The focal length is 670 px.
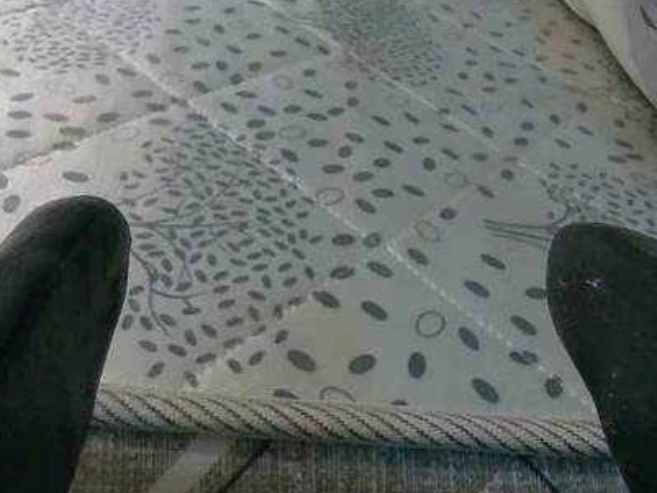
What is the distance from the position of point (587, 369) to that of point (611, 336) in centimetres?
1.0

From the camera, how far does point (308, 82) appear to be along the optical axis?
11.42 inches

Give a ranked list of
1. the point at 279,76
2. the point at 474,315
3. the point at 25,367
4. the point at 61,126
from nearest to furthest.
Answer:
1. the point at 25,367
2. the point at 474,315
3. the point at 61,126
4. the point at 279,76

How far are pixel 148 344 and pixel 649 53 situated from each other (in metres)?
0.25

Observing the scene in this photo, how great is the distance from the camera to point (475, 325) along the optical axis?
206 mm

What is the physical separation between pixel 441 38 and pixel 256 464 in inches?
10.33

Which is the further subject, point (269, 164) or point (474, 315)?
point (269, 164)

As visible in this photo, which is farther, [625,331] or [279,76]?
[279,76]

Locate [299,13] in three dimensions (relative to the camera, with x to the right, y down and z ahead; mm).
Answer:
(-15, -121, 339)

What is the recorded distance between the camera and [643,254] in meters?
0.08

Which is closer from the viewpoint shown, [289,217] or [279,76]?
[289,217]

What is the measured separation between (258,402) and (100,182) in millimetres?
96

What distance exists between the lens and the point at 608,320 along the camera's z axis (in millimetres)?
87

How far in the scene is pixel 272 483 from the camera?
170mm

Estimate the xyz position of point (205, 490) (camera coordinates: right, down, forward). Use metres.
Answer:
(-0.030, 0.060, 0.167)

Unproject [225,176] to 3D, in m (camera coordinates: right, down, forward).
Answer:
(-0.036, -0.025, 0.233)

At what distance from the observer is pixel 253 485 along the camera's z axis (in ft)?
0.55

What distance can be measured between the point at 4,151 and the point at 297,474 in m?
0.14

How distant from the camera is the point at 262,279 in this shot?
202 mm

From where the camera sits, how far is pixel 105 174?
8.73 inches

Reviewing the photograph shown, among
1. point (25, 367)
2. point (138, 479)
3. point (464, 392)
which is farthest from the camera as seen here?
point (464, 392)

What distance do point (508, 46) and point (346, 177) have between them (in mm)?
172

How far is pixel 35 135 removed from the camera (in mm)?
230
